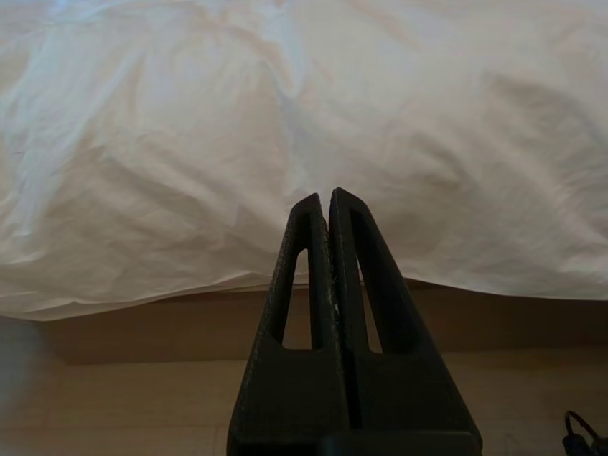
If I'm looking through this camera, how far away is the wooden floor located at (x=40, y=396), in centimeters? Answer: 89.5 cm or so.
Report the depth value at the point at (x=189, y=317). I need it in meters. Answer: 0.801 m.
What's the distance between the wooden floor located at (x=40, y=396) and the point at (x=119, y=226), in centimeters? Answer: Somewhere around 59.8 cm.
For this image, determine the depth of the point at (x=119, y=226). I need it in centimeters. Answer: Depth: 50.7 cm.
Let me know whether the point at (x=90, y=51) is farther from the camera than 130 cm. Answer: No
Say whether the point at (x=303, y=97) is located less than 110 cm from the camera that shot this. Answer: Yes
